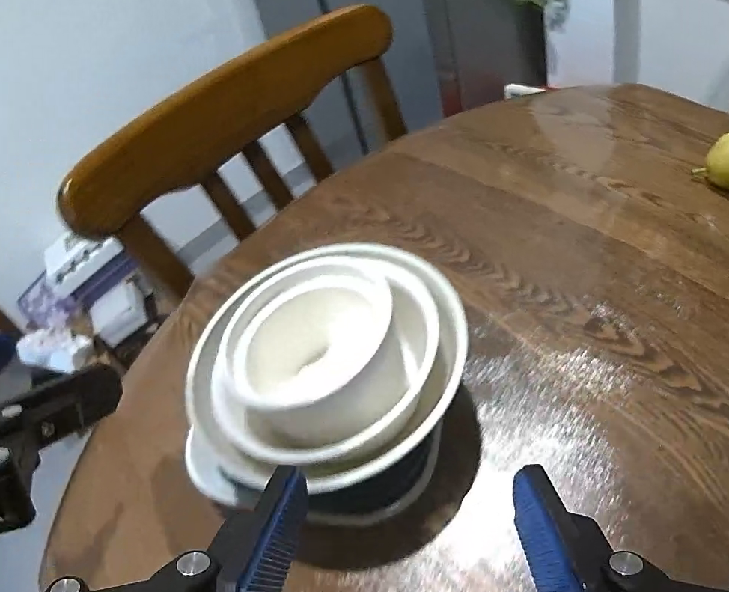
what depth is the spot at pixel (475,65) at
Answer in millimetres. 1137 mm or so.
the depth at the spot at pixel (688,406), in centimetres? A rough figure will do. I'd estimate 21 cm.
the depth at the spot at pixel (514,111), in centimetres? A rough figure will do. Looks like 48 cm.
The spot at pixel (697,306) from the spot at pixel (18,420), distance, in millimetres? Roughly 359 mm in a straight line.
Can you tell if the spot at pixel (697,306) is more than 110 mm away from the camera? yes
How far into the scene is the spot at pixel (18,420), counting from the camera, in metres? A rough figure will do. I'd estimate 0.11 m.
